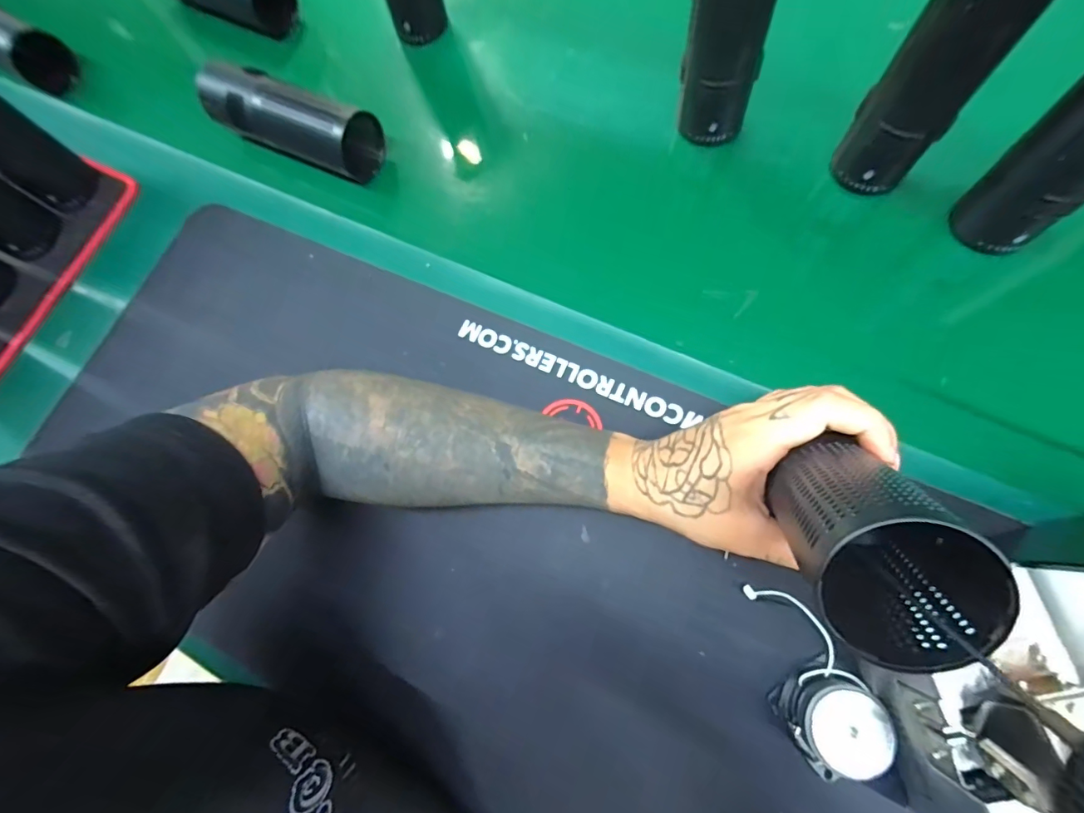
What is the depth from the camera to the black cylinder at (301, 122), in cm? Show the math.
Edge pixels: (196, 87), (385, 155)
Real size across the line of sight ≈ 18.4 cm
Size in the image = √((385 − 196)² + (155 − 87)²) = 201 px
Focal length ≈ 470 px
Depth = focal length × real size ÷ size in the image = 470 × 18.4 ÷ 201 = 43.0 cm
